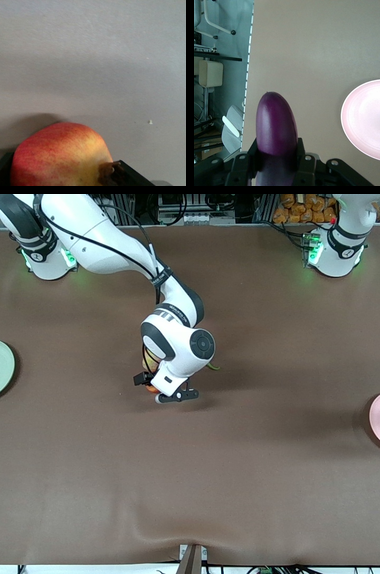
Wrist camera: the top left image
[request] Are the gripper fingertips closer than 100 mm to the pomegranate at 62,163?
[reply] yes
